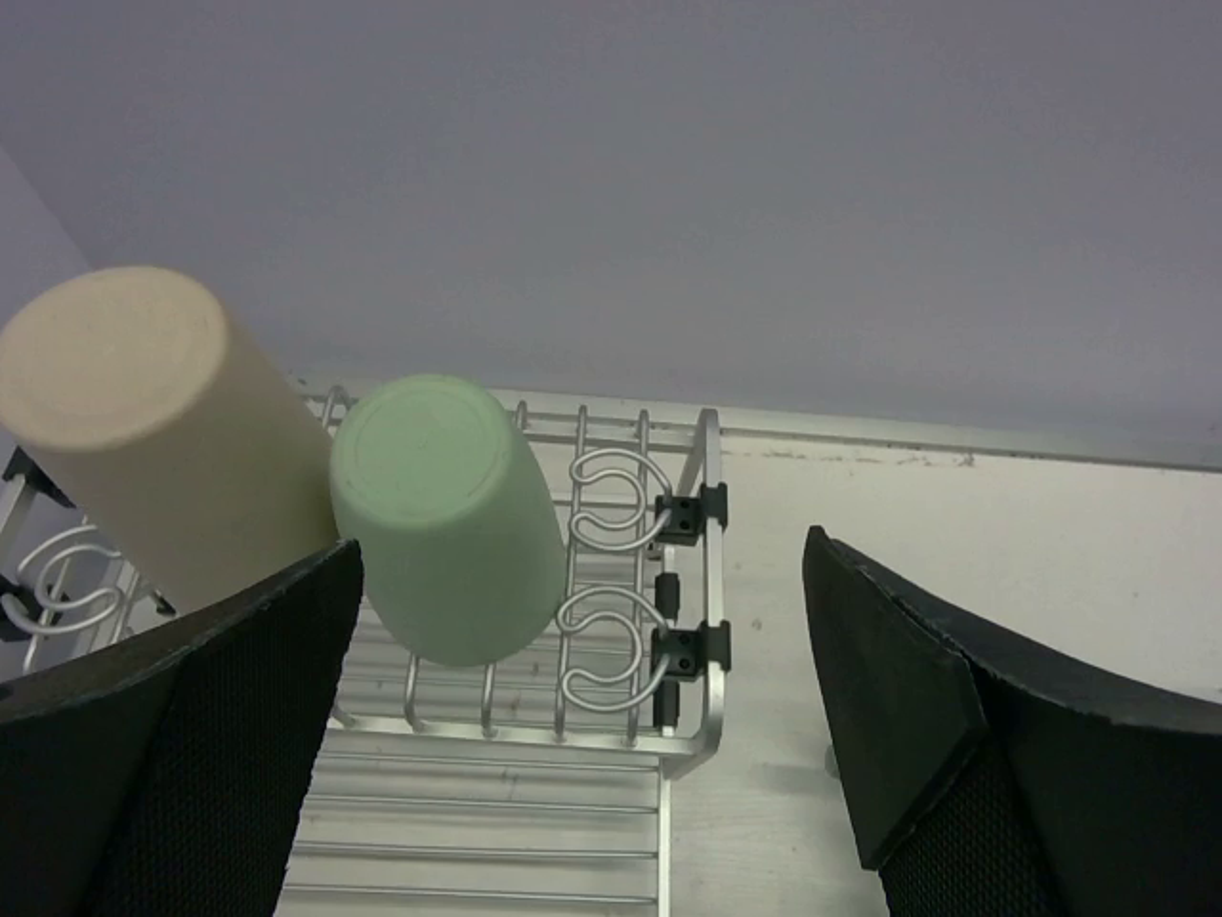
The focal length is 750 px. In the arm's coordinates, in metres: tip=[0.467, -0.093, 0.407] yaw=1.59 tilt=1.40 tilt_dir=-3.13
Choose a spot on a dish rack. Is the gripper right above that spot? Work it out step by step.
Dish rack: pixel (503, 788)
Going straight down, the gripper lands at: (573, 821)
Error right in the image ≈ -0.046 m
Error up in the image ≈ 0.020 m
Image right, in the arm's axes = (cos(yaw), sin(yaw)) = (cos(1.59), sin(1.59)) = (-0.019, 1.000)
Image up, in the arm's axes = (-sin(yaw), cos(yaw)) = (-1.000, -0.019)
Move = error right · image right + error up · image up = -0.046 · (-0.019, 1.000) + 0.020 · (-1.000, -0.019) = (-0.019, -0.046) m
Goal = tip + move = (0.467, -0.093) + (-0.019, -0.046) = (0.448, -0.139) m
Length of the move = √((-0.019)² + (-0.046)²) = 0.050 m
Lined up (within 0.02 m)? 0.050 ≥ 0.02, so no
